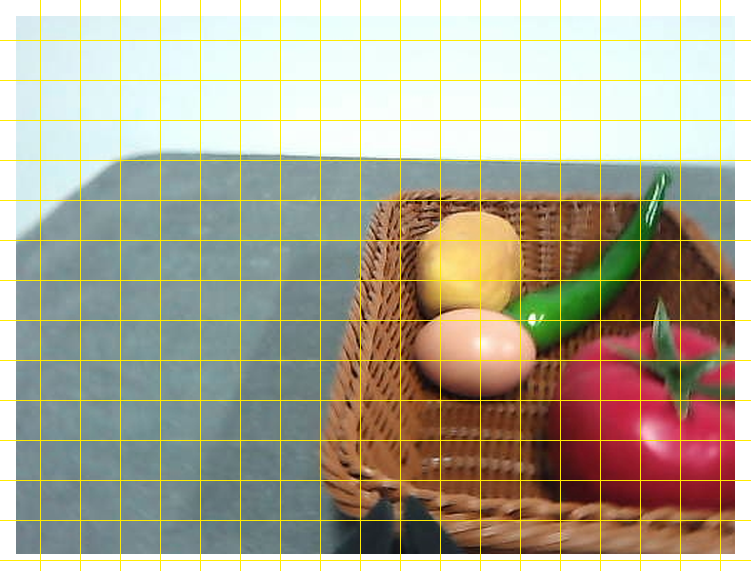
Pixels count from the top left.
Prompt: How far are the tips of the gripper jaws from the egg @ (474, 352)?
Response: Around 19.2 cm

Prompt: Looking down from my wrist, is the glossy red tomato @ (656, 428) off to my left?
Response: No

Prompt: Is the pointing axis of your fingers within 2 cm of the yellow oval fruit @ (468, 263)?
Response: No

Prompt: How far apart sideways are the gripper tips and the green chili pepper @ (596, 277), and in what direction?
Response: 11.5 cm right

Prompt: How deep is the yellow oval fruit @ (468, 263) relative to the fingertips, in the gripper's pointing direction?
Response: Around 23.9 cm

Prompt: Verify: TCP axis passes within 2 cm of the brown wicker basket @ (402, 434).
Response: No

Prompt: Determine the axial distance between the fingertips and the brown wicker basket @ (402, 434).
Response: Around 15.2 cm

